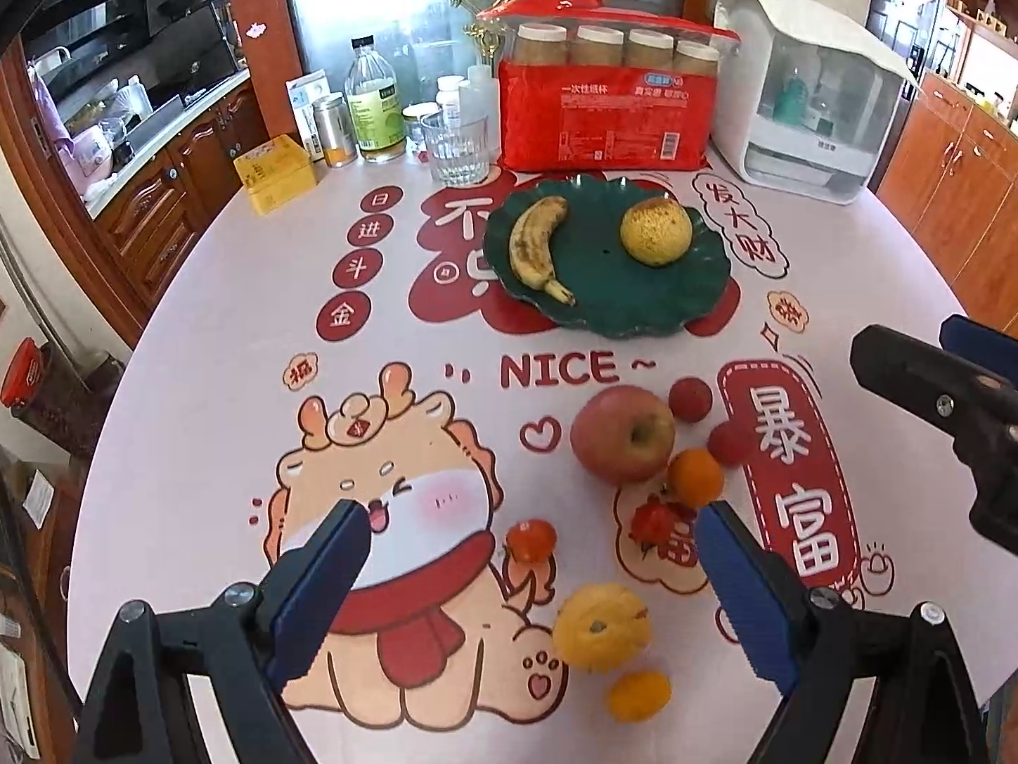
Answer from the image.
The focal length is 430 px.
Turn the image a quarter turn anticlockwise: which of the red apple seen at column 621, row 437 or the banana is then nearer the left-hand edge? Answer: The banana.
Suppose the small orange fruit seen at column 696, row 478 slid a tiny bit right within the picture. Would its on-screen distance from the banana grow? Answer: Yes.
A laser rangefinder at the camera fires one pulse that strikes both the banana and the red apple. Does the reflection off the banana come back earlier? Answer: No.
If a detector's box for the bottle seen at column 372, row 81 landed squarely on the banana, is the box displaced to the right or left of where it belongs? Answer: Right.
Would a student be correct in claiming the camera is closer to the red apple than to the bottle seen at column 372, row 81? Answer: Yes.
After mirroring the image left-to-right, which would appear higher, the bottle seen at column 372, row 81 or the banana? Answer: The bottle.
